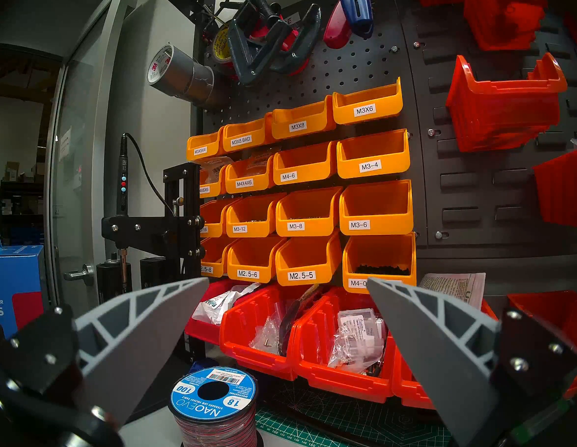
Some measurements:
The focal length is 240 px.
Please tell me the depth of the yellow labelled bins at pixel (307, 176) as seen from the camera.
Looks like 33.7 centimetres.

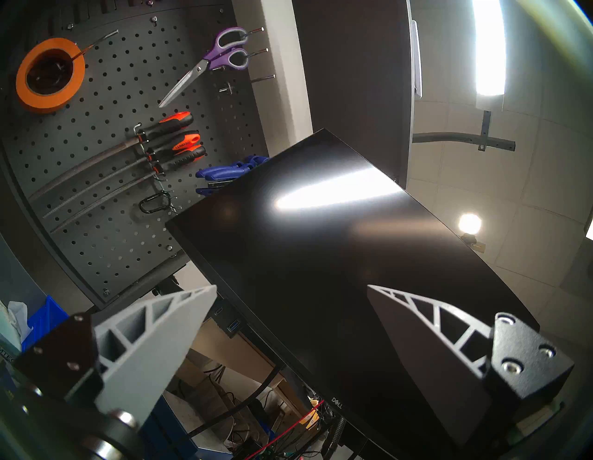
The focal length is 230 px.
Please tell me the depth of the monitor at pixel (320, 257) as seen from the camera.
Looks like 31.1 centimetres.

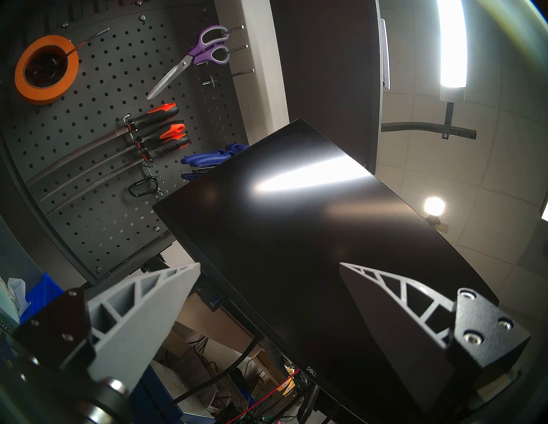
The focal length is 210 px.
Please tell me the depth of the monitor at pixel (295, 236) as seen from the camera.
Looks like 31.2 centimetres.

